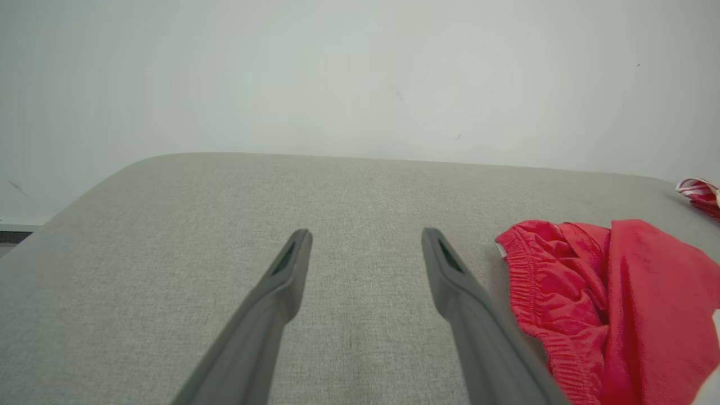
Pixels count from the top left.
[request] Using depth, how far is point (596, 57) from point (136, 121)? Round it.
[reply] Estimated: 98 centimeters.
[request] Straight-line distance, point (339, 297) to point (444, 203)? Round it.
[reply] roughly 17 centimeters
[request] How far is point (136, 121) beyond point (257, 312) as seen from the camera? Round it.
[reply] 50 centimeters, approximately.
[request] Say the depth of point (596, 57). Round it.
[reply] About 57 centimeters.
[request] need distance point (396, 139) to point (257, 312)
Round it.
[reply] I'd say 58 centimeters.
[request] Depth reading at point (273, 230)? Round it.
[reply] It's 26 centimeters away.
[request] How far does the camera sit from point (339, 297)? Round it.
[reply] Around 20 centimeters.
